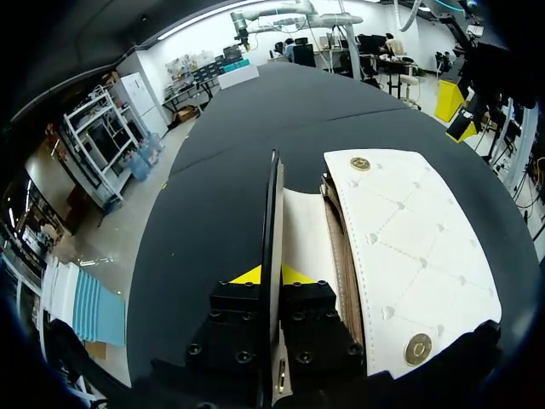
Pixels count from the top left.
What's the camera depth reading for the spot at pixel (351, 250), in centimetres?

11.3 cm.

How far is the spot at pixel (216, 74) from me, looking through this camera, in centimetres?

368.2 cm.

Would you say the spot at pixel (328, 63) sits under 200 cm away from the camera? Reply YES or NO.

NO.

